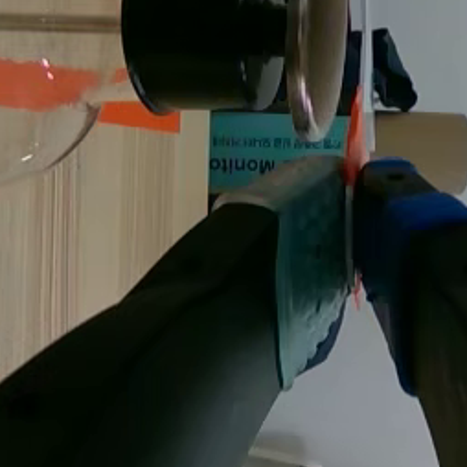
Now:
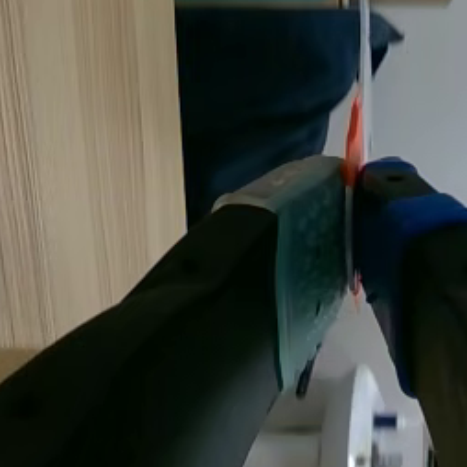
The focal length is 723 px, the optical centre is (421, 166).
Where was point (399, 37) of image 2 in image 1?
hidden
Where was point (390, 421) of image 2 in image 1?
out of view
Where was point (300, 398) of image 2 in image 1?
out of view
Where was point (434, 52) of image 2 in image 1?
hidden
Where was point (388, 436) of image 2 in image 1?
out of view
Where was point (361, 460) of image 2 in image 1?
out of view
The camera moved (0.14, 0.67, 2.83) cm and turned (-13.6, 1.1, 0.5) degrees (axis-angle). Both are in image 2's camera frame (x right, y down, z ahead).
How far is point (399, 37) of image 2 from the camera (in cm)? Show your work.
Match in image 1: hidden, so can't triangulate
Estimated depth: about 74.8 cm
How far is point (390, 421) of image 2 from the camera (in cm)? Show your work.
Match in image 1: out of view, so can't triangulate
Estimated depth: about 253.8 cm
